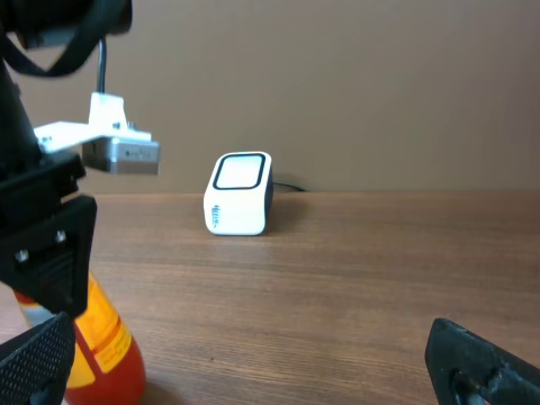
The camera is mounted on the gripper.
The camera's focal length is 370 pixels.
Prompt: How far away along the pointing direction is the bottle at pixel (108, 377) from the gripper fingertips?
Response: Around 10.2 centimetres to go.

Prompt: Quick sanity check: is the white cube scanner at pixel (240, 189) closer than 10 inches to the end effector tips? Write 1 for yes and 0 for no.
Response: 0

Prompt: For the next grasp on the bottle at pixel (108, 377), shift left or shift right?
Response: left

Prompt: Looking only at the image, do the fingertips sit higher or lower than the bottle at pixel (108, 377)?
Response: The fingertips are higher in the image.

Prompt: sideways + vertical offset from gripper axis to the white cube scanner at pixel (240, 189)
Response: It's 1.8 centimetres left and 12.8 centimetres down.

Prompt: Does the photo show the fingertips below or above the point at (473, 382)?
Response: The fingertips appear above the point at (473, 382) in the photo.

